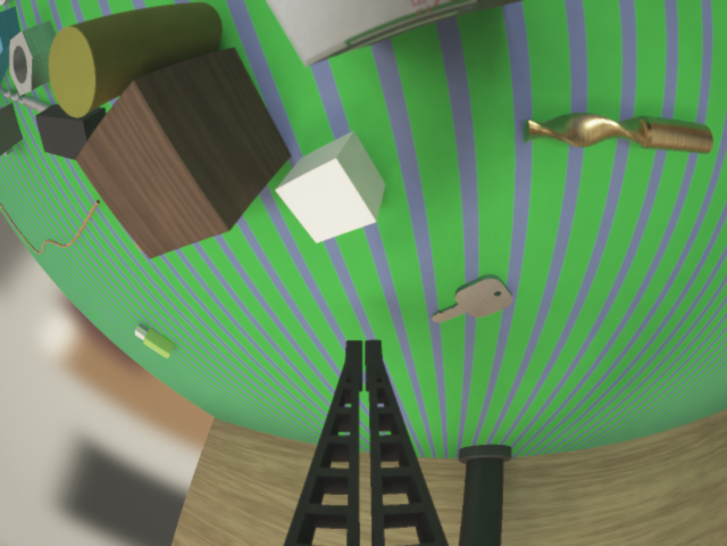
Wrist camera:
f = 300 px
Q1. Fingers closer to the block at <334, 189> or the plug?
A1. The block is the nearer one.

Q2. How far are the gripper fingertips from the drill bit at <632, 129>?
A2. I'd put it at 13.7 centimeters.

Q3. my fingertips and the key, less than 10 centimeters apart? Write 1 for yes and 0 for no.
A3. 1

